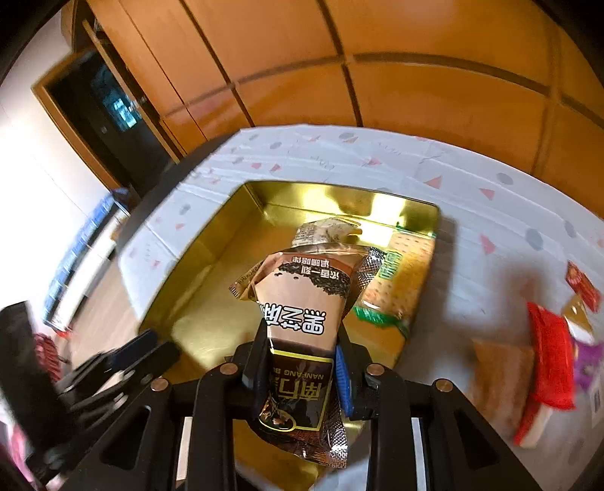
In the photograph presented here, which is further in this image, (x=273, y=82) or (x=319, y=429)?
(x=273, y=82)

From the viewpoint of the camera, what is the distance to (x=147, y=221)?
0.54 meters

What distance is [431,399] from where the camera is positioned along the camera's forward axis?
0.203 feet

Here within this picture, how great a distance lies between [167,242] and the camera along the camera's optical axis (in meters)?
0.42

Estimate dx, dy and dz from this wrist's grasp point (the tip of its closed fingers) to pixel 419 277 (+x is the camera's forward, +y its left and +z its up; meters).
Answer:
(0.060, -0.105, 0.025)

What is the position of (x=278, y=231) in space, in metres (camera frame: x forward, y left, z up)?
(0.314, 0.030, 0.044)

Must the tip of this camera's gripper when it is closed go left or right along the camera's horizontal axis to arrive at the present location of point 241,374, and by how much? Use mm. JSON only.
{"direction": "left", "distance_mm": 23}

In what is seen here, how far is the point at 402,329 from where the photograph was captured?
0.18m

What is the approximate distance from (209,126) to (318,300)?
95.9 centimetres

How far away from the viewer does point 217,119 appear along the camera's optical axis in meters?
0.70

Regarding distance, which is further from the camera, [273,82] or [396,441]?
[273,82]

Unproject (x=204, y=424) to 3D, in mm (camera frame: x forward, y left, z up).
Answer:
(50, 27, -46)

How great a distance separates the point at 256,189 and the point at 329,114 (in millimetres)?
292

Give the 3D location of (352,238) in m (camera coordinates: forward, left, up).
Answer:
(0.256, -0.058, 0.029)

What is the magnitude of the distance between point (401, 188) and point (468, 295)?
16.6 centimetres

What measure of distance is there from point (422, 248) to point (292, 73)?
0.48 meters

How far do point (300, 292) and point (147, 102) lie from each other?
2010 mm

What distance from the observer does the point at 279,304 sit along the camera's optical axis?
103 mm

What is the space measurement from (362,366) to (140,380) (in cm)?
14.3

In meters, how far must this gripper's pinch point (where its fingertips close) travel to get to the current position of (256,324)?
0.13

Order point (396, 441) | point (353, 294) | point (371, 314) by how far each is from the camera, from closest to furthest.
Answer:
point (396, 441)
point (353, 294)
point (371, 314)

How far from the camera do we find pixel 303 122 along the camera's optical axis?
51.6 centimetres

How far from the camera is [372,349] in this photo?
0.626ft

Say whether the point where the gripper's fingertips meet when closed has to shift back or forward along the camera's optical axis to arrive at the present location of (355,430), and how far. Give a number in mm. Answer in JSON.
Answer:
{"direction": "forward", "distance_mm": 25}

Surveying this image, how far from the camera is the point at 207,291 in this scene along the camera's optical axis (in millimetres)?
300

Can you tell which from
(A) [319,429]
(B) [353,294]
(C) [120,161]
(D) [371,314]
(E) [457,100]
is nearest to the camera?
(A) [319,429]
